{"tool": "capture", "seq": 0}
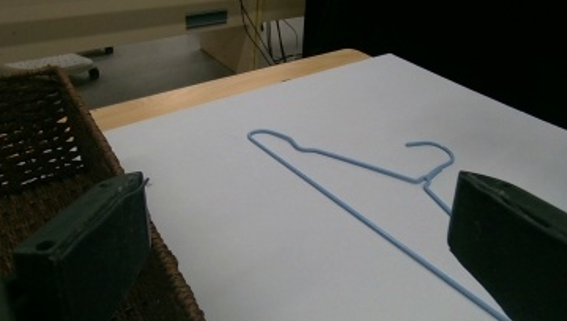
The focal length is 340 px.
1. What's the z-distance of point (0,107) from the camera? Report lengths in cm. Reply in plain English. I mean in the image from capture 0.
Its depth is about 28.0 cm.
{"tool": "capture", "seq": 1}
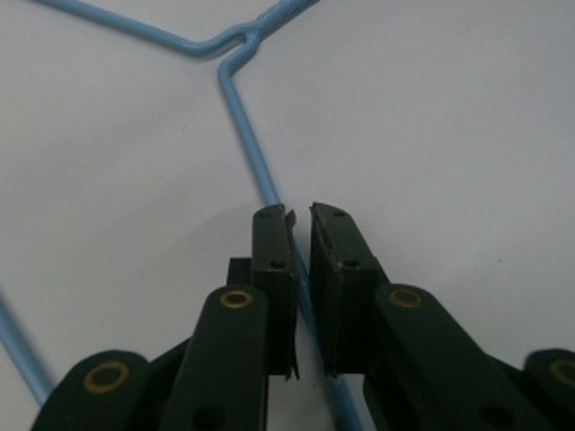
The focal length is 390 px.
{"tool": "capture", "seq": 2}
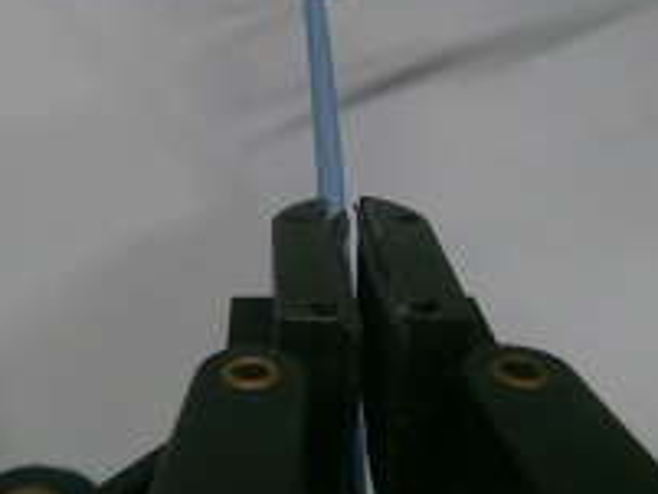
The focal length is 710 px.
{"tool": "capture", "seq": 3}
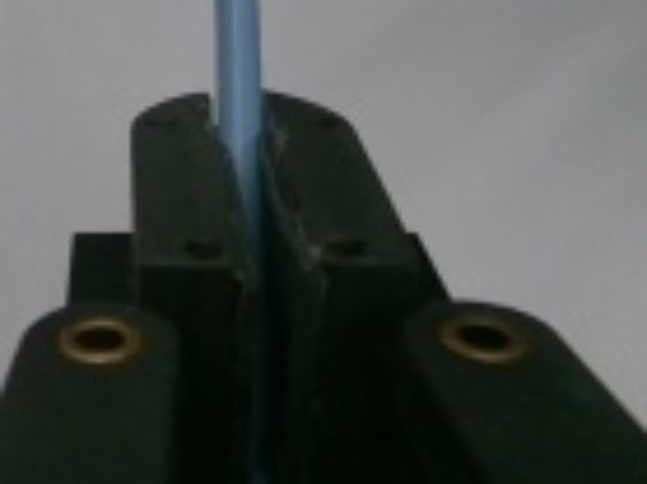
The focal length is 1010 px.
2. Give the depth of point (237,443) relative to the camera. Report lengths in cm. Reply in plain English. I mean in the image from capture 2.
The camera is 6.2 cm from point (237,443).
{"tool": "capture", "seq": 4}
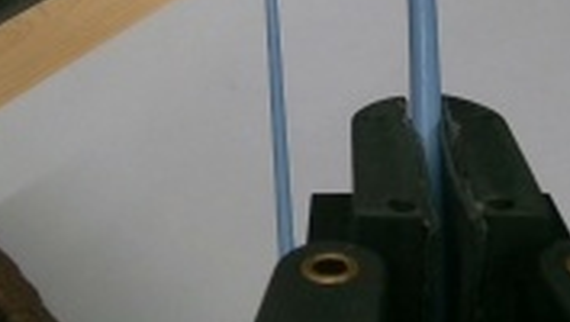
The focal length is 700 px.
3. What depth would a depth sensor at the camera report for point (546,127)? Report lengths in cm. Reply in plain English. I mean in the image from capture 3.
Looks like 31.2 cm.
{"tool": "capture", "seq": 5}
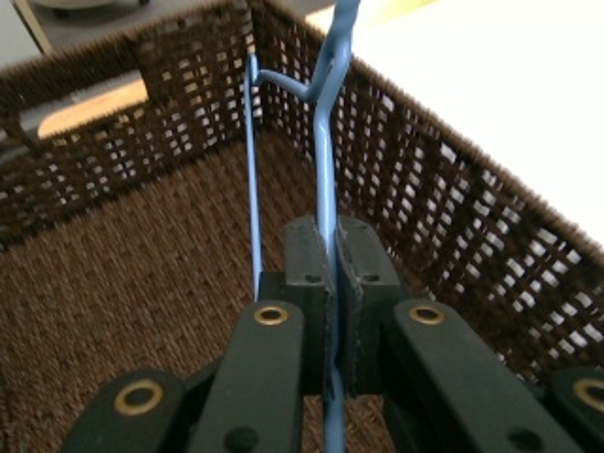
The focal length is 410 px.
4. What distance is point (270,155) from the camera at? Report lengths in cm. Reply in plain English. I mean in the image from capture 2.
About 16.1 cm.
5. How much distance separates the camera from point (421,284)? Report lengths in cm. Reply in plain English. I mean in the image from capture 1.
10.9 cm, roughly.
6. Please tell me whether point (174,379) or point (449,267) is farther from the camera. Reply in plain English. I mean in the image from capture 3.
Point (449,267) is further.
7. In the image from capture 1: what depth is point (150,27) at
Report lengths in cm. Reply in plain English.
Roughly 13.5 cm from the viewpoint.
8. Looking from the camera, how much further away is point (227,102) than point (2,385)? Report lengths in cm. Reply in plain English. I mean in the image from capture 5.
Estimated 9.2 cm.
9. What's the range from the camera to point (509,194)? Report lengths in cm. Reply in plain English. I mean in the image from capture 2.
The depth is 16.5 cm.
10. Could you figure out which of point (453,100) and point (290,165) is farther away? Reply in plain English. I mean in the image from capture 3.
Point (453,100) is farther.
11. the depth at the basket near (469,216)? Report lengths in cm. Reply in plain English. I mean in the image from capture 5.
Maybe 20.2 cm.
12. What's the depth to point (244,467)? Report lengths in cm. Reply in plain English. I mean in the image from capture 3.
8.7 cm.
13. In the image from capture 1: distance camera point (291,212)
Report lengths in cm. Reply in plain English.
9.8 cm or so.
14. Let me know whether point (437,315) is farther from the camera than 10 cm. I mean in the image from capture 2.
No
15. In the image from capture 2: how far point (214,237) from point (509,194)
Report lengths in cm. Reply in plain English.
~6.8 cm
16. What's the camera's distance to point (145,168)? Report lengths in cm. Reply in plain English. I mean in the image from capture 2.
Point (145,168) sits about 15.4 cm away.
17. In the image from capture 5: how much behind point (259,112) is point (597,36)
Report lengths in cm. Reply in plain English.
10.3 cm, approximately.
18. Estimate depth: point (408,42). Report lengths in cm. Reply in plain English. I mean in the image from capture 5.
Roughly 44.7 cm.
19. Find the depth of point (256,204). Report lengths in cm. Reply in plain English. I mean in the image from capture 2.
I'd say 15.4 cm.
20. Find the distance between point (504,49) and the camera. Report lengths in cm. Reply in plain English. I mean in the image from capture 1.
It's 13.5 cm away.
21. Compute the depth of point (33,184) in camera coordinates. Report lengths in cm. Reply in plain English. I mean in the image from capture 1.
Estimated at 11.6 cm.
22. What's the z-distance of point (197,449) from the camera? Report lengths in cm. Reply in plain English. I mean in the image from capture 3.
Its depth is about 8.2 cm.
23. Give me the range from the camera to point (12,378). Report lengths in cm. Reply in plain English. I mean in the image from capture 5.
The depth is 23.4 cm.
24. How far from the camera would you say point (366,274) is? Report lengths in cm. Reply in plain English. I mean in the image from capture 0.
The depth is 30.0 cm.
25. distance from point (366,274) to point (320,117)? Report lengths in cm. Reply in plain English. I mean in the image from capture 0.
Looks like 25.8 cm.
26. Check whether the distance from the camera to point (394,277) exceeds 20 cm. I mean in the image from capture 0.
Yes
